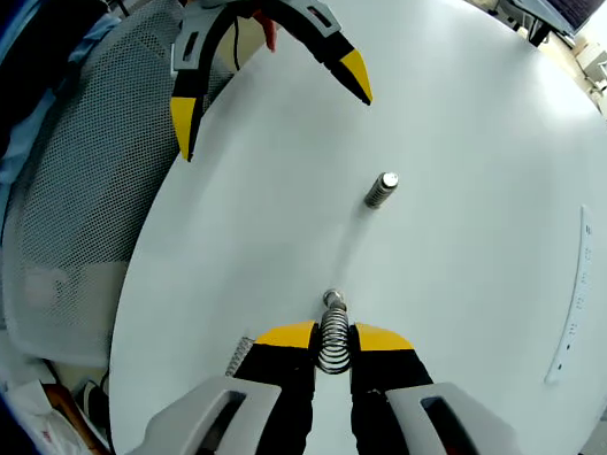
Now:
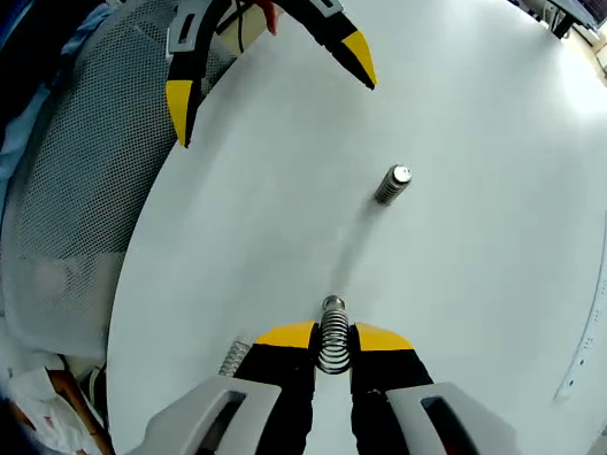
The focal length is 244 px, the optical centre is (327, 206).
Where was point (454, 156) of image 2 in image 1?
[438, 162]
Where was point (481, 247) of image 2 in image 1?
[465, 244]
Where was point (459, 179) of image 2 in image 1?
[442, 183]
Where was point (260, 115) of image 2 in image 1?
[259, 128]
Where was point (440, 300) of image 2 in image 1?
[430, 293]
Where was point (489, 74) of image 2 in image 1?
[470, 84]
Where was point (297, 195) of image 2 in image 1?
[295, 201]
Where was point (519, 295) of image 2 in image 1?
[504, 288]
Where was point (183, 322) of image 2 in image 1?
[189, 323]
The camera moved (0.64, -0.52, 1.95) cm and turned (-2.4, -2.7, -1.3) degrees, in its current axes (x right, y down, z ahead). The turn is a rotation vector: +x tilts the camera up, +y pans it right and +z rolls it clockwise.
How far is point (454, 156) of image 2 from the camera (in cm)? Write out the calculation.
Same point in image 1: (438, 162)
Lens distortion: too large to triangulate
Depth by eye ≈ 20.4 cm
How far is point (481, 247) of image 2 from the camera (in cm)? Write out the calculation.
Same point in image 1: (465, 244)
Lens distortion: too large to triangulate
Depth by eye ≈ 18.6 cm
